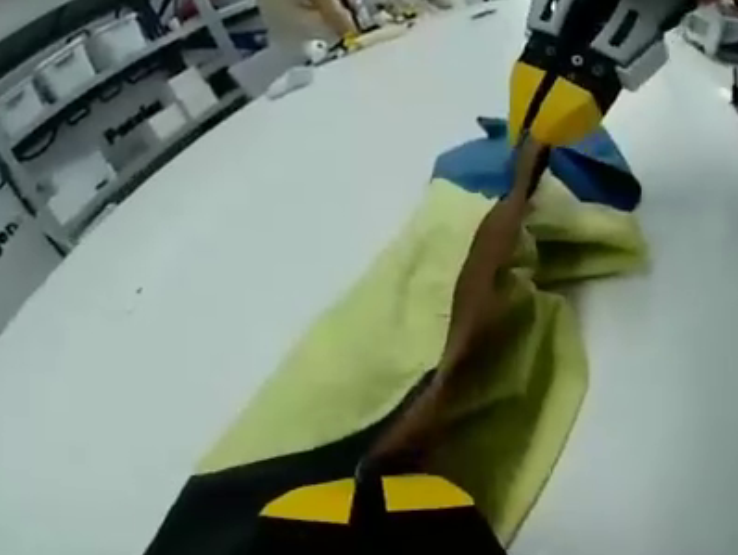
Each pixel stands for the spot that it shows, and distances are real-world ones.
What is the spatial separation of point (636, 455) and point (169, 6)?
3.467m

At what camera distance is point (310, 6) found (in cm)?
133.8

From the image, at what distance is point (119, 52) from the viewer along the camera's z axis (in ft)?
5.117

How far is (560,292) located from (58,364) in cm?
50.7

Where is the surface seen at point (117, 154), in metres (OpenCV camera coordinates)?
(-1.668, -0.847, 2.162)

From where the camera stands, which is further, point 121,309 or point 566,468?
point 121,309

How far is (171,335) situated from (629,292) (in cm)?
32.8

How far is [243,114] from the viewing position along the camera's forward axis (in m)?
1.021

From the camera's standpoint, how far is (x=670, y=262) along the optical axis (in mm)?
173

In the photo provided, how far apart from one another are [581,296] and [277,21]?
173.5 cm

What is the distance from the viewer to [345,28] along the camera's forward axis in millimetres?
1387

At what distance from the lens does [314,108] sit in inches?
27.43

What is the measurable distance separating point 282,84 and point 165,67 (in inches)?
83.90

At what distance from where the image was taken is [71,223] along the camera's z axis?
58.29 inches

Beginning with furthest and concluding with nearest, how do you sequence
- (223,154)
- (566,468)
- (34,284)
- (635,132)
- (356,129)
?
1. (34,284)
2. (223,154)
3. (356,129)
4. (635,132)
5. (566,468)

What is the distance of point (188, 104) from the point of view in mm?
2062

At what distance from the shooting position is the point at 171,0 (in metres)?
2.237

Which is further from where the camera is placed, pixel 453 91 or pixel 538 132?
pixel 453 91

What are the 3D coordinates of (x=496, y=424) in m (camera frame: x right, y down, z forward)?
(0.053, 0.059, 0.148)

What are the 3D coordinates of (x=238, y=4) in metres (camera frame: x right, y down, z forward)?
(-0.857, -1.874, 2.105)

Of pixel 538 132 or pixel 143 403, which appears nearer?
pixel 538 132

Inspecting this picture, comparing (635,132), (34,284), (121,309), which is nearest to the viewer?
(635,132)

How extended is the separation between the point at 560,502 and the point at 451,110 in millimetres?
427
